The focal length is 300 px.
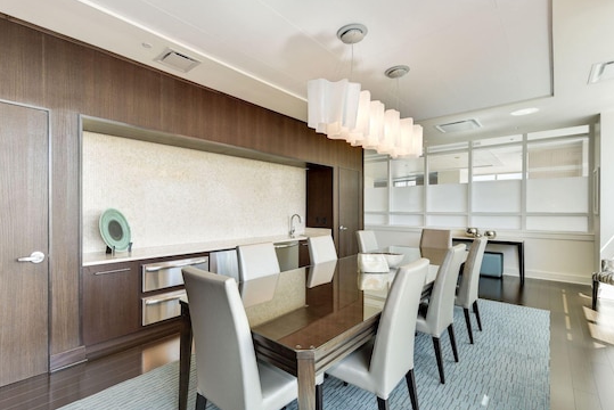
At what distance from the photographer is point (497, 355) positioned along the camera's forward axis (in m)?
2.68

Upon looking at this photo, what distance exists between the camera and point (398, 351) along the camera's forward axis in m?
1.60

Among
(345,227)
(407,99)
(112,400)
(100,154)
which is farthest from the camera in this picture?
(345,227)

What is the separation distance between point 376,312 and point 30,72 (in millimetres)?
2978

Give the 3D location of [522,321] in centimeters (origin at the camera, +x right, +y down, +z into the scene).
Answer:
(241, 132, 349)

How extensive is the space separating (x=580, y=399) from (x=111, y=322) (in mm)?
3611

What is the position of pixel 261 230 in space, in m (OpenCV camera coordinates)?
(-0.75, 0.42, 4.80)

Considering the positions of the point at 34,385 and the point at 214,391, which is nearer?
the point at 214,391

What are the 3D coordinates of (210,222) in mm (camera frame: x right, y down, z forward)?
(-1336, 247, 4037)

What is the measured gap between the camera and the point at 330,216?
5.38 meters

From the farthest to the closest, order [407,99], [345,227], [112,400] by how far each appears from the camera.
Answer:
[345,227] → [407,99] → [112,400]

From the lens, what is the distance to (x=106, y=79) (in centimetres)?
260

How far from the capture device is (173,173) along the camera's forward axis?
3.64 metres

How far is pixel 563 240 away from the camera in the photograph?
5375 mm

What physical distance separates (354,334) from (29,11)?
302cm

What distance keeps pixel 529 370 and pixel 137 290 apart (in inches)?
133

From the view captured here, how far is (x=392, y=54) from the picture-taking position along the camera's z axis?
2852 millimetres

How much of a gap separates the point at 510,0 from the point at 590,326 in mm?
3391

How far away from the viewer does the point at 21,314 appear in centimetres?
207

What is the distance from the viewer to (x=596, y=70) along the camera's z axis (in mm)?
3206

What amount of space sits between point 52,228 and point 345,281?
235cm

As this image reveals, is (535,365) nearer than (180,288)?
Yes

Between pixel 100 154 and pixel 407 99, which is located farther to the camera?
pixel 407 99
